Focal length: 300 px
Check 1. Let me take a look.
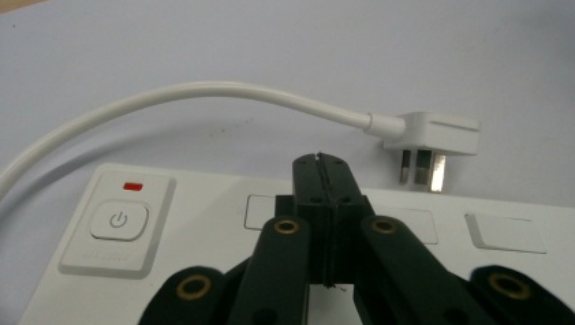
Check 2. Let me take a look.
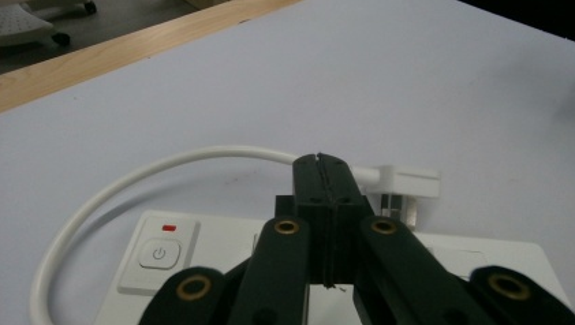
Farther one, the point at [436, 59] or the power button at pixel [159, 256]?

That's the point at [436, 59].

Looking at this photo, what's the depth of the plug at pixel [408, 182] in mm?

Its depth is about 167 mm.

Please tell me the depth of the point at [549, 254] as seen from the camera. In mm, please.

180 mm or so.

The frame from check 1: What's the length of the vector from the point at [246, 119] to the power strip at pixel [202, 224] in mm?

78 mm or so.

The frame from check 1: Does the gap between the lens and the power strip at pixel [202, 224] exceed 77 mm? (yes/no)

Yes.

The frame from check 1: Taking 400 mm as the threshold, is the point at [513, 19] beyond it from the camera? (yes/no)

No.

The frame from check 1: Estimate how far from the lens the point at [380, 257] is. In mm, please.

60 mm, roughly.

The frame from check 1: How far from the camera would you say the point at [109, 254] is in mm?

I'd estimate 97 mm.

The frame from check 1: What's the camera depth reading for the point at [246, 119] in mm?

About 169 mm.

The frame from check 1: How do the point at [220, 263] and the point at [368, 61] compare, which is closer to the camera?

The point at [220, 263], it seems.

